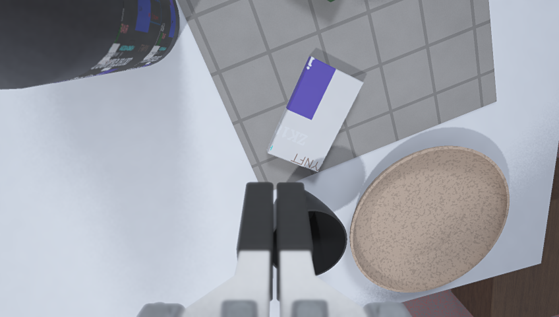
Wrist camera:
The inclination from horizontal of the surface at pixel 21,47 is 60°.
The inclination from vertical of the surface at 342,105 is 90°.
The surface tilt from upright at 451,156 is 61°.
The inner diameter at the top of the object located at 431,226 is 15.1 cm.
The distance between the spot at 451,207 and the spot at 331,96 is 17.4 cm.
